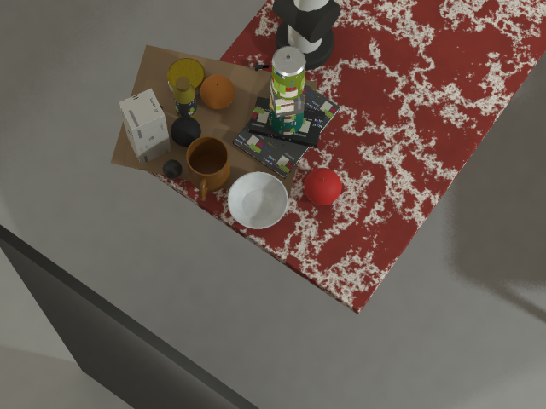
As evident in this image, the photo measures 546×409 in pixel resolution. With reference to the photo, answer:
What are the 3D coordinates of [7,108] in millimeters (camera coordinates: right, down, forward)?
(-780, -282, 3660)

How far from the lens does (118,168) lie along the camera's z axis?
3599mm

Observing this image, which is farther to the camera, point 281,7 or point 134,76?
point 134,76

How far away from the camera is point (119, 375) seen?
2911mm

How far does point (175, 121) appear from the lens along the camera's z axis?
8.860 ft

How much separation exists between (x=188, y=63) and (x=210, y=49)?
97.2 centimetres

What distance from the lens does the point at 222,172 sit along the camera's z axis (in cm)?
262.3

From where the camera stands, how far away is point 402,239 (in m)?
2.669

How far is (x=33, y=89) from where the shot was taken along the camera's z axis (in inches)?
144.92

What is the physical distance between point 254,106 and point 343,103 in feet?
0.661

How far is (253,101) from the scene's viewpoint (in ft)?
9.105

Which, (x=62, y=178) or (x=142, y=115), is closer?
(x=142, y=115)

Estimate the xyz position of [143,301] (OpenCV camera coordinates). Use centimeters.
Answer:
(-35.9, 26.9, 346.6)

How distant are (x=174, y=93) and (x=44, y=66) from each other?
115.3 centimetres

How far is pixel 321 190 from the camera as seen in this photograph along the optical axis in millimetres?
2631

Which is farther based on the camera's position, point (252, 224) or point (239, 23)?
point (239, 23)

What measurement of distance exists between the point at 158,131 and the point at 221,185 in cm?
18.7
